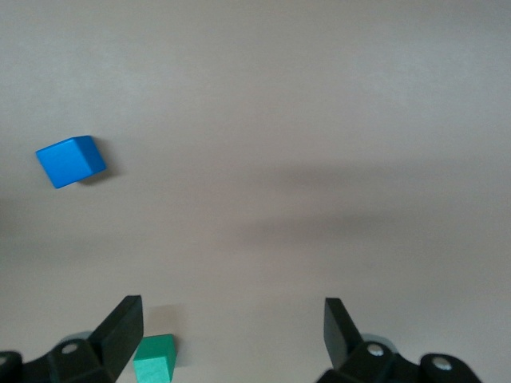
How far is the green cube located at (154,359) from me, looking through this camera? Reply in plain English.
The estimated depth of the green cube located at (154,359) from the camera is 44.8 centimetres.
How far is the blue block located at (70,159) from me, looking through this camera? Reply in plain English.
The estimated depth of the blue block located at (70,159) from the camera is 36.6 centimetres.
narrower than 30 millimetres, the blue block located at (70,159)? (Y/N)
N.
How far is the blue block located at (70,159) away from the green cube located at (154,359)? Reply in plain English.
Measured point to point, the blue block located at (70,159) and the green cube located at (154,359) are 30.4 centimetres apart.
